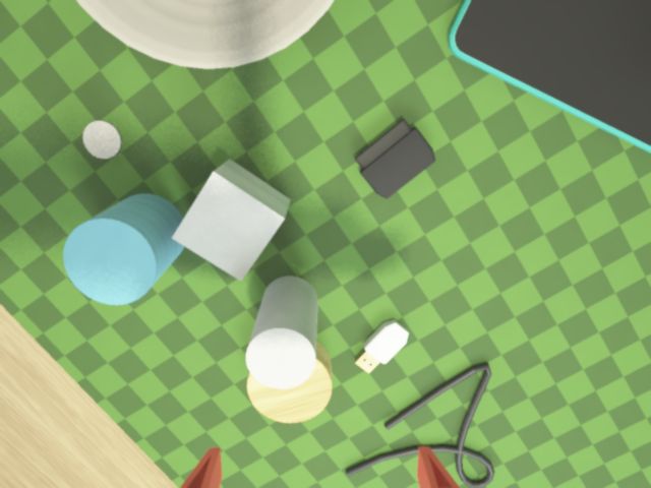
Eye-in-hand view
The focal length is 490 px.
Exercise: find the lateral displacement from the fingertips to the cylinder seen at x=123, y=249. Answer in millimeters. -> 95 millimeters left to line up with the cylinder seen at x=123, y=249.
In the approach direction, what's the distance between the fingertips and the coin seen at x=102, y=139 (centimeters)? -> Still 13.9 centimeters.
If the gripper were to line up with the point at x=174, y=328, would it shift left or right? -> Left, I think.
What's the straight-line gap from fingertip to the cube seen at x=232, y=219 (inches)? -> I estimate 4.9 inches.
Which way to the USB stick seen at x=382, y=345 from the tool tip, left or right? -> It's right for the USB stick seen at x=382, y=345.
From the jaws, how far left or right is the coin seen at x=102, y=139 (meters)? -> Around 0.122 meters left.
